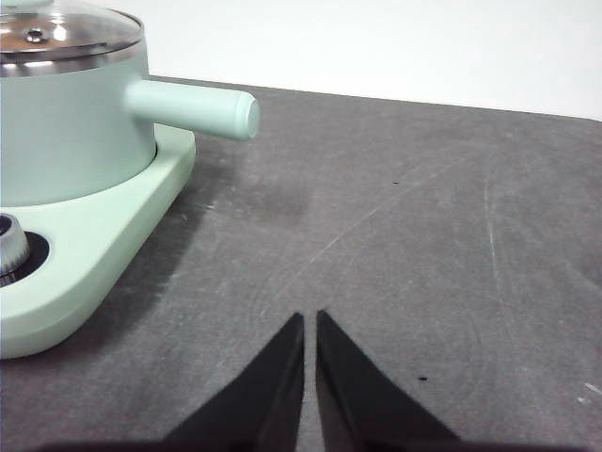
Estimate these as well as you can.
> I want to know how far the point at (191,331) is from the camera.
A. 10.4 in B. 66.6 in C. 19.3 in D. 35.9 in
A
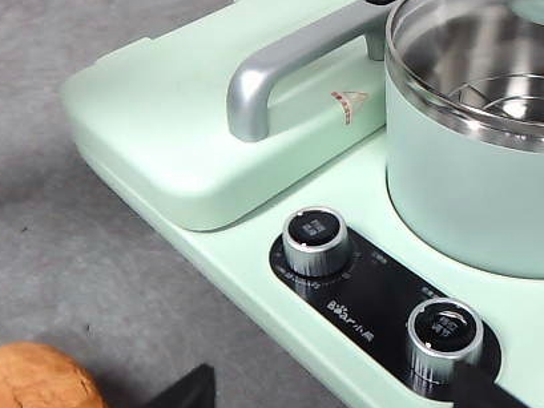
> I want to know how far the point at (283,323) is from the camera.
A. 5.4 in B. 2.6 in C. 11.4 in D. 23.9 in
C
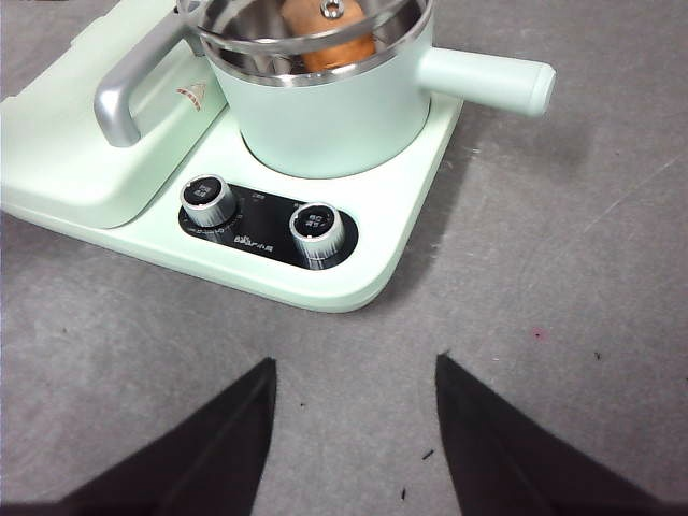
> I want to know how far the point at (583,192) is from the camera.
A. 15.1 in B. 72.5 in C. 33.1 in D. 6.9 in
A
